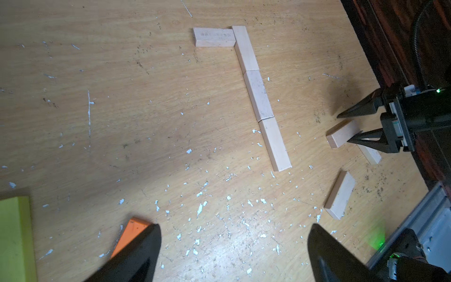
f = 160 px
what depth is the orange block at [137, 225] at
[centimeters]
~19.1 cm.

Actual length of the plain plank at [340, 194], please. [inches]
~3.7 in.

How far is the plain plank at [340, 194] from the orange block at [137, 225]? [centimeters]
~34.8 cm.

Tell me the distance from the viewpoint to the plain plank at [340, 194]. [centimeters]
~30.8 cm.

